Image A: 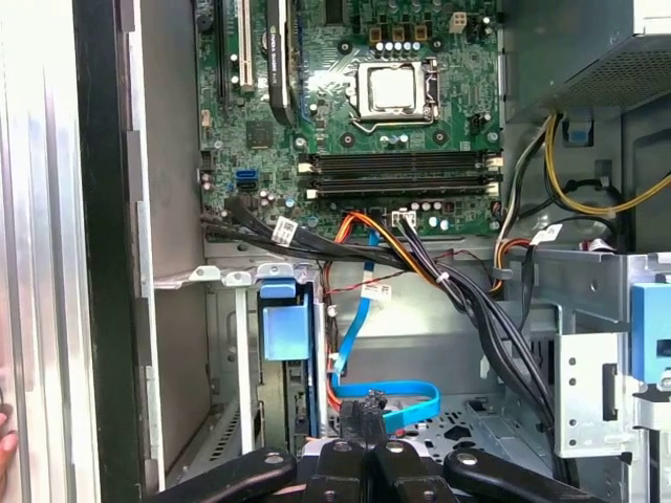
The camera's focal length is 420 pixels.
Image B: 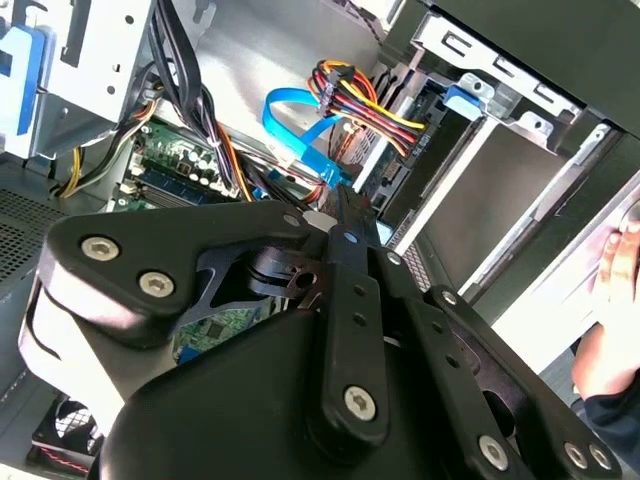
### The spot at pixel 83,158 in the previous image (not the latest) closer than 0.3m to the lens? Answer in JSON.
{"result": true}

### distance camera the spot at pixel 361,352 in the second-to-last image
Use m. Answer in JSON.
{"result_m": 0.363}

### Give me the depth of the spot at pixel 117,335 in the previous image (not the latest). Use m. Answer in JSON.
{"result_m": 0.184}

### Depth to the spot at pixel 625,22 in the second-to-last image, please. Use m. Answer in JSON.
{"result_m": 0.203}

